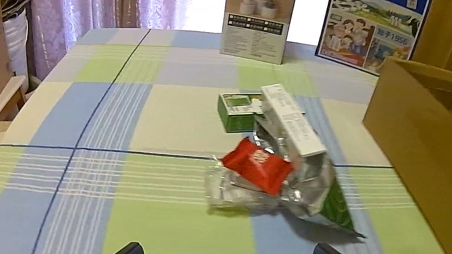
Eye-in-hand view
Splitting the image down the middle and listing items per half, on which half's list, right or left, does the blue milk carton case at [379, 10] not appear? left
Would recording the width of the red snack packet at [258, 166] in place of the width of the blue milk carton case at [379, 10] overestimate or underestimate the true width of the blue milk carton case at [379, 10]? underestimate
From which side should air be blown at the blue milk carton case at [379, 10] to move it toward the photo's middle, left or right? right
